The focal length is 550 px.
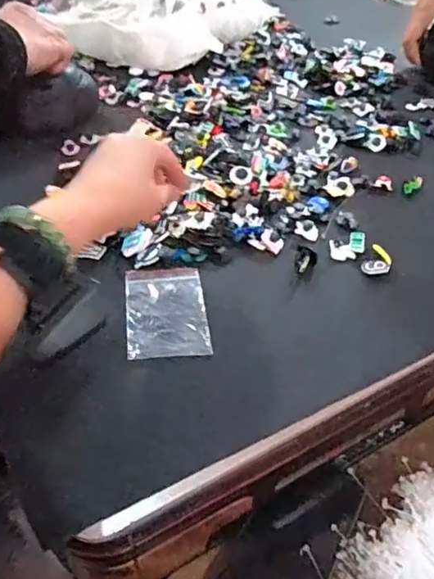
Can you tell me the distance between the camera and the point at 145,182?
433mm

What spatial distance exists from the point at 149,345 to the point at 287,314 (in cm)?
12.8

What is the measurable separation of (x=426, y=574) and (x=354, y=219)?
1.115 ft

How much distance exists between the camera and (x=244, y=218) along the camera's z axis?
0.59 metres

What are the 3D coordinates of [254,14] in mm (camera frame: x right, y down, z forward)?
(63, -465, 933)

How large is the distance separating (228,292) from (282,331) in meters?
0.07

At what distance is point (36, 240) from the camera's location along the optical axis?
36.9 cm

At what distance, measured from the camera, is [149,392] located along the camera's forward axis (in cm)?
44.8

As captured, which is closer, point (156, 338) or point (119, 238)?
point (156, 338)

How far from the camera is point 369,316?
0.50 m

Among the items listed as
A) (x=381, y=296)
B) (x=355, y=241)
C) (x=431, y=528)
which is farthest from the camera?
(x=355, y=241)

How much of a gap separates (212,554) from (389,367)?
0.709 ft

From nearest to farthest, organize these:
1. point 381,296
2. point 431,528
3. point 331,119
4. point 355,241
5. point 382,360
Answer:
point 431,528
point 382,360
point 381,296
point 355,241
point 331,119

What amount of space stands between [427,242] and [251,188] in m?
0.20

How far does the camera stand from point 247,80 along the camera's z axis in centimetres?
84.6

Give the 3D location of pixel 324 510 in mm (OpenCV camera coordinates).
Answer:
(102, 209, 520)

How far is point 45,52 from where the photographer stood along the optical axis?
60.5 cm

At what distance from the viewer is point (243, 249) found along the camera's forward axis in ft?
1.83

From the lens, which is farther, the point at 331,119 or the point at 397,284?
the point at 331,119

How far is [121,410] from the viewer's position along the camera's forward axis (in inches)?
17.43

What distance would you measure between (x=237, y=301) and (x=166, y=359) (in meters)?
0.09

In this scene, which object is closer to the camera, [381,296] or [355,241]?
[381,296]

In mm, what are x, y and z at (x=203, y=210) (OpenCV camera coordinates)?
(-15, -84, 586)
